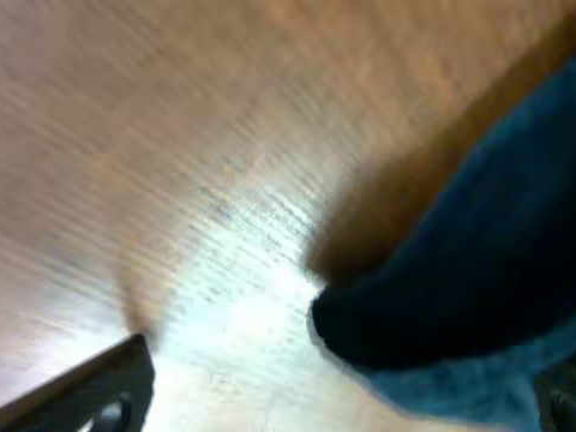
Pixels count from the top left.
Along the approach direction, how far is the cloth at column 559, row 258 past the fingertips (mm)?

8 millimetres

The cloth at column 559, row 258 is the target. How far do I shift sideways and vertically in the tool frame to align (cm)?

right 5.3 centimetres, up 2.2 centimetres

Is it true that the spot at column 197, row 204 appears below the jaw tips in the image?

no

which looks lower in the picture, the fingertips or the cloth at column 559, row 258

the fingertips

